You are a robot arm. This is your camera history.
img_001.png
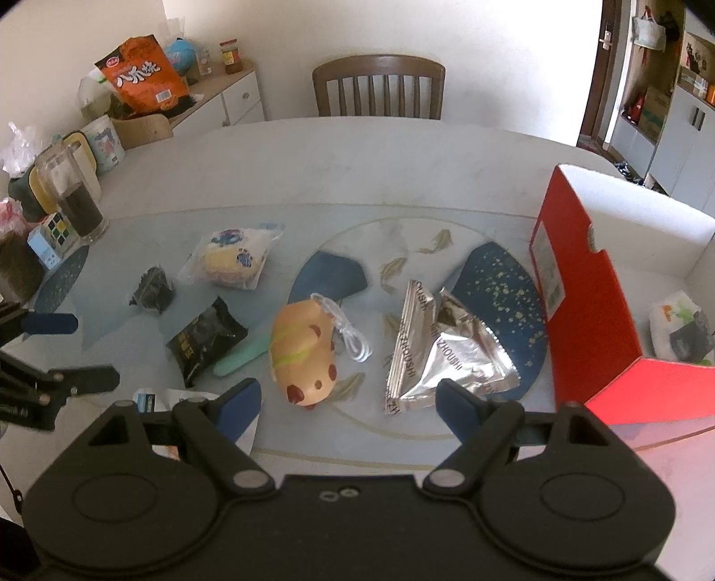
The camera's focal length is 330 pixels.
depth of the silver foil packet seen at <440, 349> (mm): 226
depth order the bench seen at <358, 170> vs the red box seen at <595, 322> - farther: bench
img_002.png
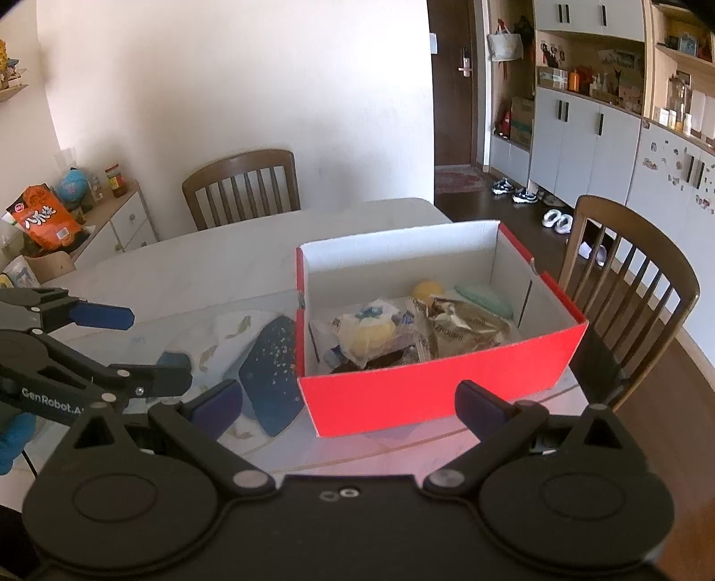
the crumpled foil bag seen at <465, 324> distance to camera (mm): 332
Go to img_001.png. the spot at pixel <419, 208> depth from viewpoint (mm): 389
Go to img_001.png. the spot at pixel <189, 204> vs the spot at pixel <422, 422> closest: spot at pixel <422, 422>
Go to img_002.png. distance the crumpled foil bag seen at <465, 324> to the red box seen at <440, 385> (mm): 80
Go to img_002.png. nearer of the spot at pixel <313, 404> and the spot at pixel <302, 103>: spot at pixel <313, 404>
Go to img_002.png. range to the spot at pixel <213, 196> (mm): 1227
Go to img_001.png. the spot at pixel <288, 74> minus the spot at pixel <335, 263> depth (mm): 701
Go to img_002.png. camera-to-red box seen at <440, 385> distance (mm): 283
